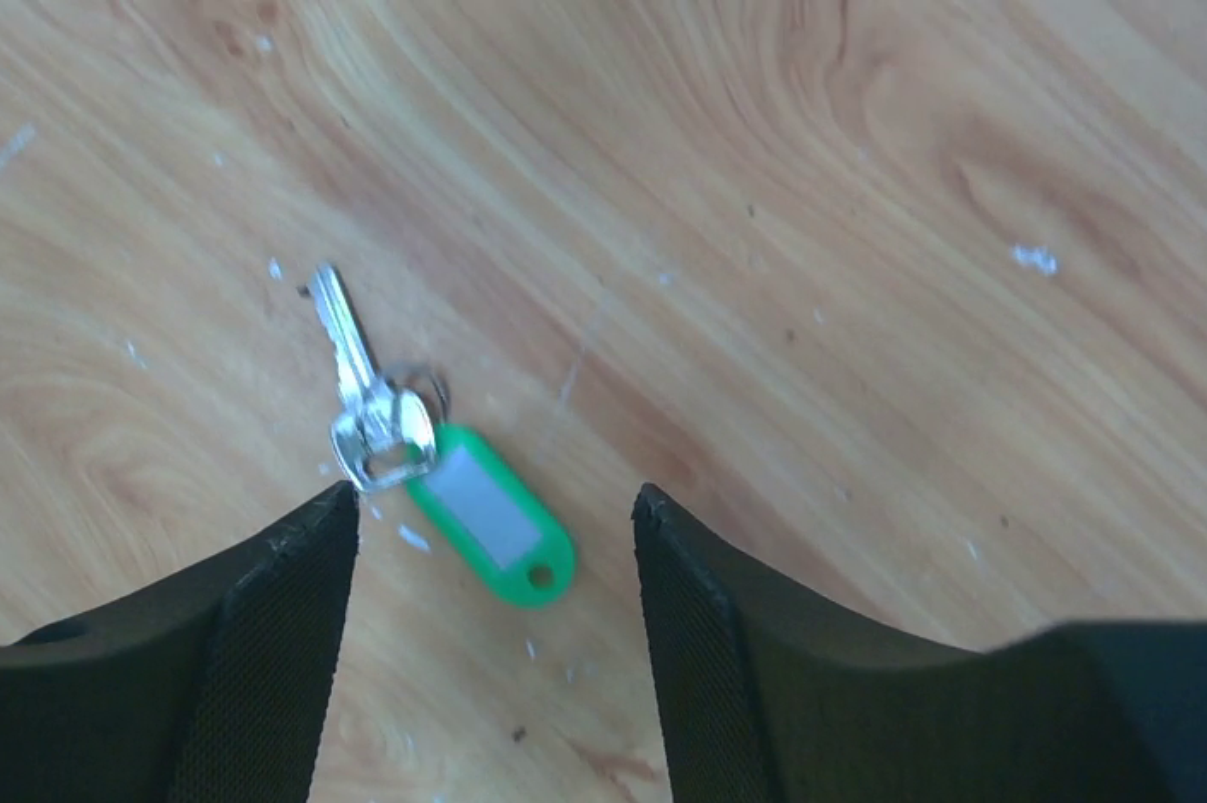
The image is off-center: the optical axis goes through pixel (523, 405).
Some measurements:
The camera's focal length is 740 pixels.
Write the position of the green tag relative to the camera as x, y, z, in meters, using the axes x right, y down, z forward.
[-0.012, 0.021, 0.169]
Provide the 3D position vector of the silver key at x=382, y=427 in the camera's frame, axes x right, y down, z forward, in meters.
[-0.032, 0.005, 0.170]
